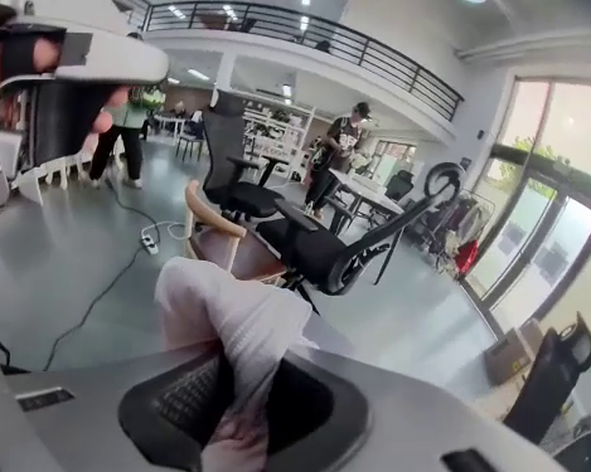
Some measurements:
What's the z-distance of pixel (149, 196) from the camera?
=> It's about 1764 millimetres away.
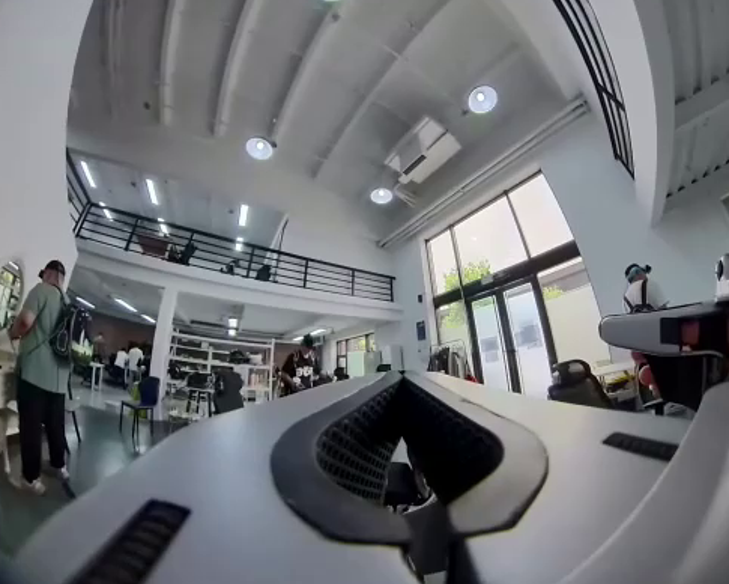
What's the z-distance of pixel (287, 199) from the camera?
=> It's about 5746 millimetres away.
